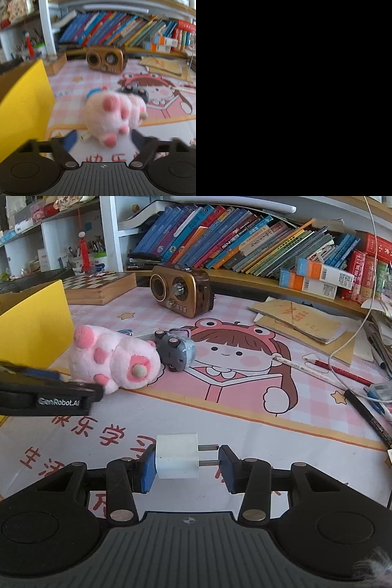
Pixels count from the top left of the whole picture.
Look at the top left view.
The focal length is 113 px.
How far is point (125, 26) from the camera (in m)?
0.45
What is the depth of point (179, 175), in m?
0.04
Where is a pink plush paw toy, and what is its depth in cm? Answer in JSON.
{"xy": [111, 116], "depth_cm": 14.5}
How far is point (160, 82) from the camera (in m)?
0.33
